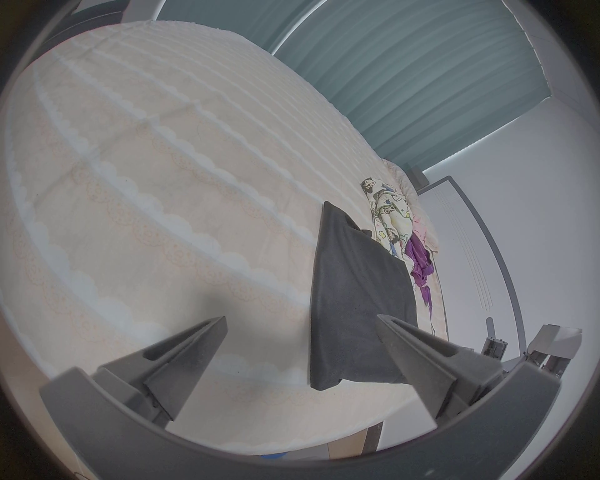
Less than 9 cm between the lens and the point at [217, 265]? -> no
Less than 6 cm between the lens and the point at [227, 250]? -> no
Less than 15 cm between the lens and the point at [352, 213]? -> no
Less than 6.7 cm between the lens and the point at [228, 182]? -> no
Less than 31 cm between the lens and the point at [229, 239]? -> yes
